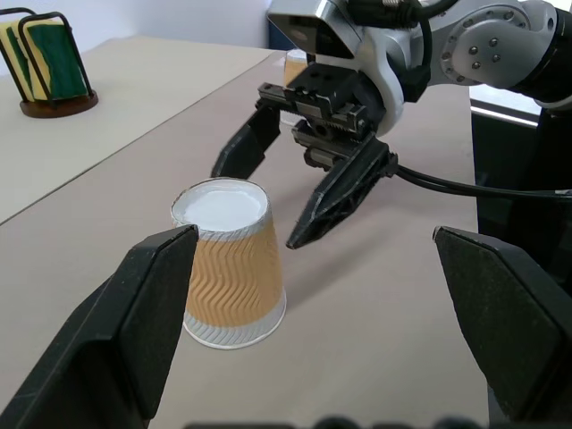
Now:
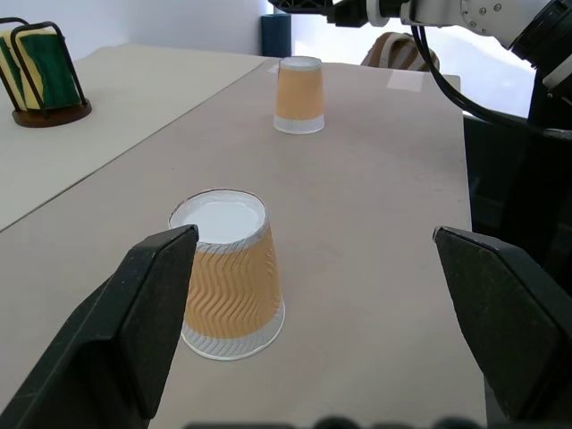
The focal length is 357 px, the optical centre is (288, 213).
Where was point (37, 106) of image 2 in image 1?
[45, 97]
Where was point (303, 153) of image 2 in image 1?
hidden
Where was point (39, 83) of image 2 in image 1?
[47, 74]
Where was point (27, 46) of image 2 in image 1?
[34, 36]
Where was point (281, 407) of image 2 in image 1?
[281, 395]
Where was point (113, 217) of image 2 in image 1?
[117, 207]
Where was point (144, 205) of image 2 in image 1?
[148, 195]
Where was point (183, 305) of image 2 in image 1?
on the gripper
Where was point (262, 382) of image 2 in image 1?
[263, 371]
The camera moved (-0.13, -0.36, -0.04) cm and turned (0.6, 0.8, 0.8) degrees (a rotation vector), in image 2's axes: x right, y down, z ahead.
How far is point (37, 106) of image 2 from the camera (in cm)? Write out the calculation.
Match in image 1: (45, 97)
Lens distortion: small
Without the rotation = (45, 97) rotated by (-0.6, -0.8, -0.8) degrees = (37, 103)
Disparity in y = 103 − 106 = -3 px, too small to triangulate
Estimated depth ≈ 49.0 cm
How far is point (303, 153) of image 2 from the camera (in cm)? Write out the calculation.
Match in image 1: hidden, so can't triangulate
Estimated depth ≈ 43.1 cm
